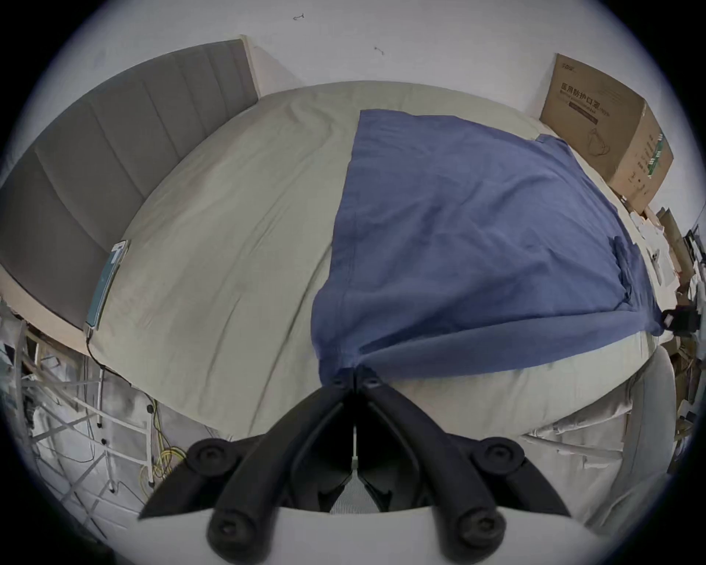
between point 261,400 and point 318,184 which is further from camera
Answer:
Point 318,184.
Is point 520,159 set back farther from the camera than point 426,235? Reply YES or NO.
Answer:
YES.
distance from camera to point 414,340? Give it in mm.
Answer:
Roughly 146 mm.
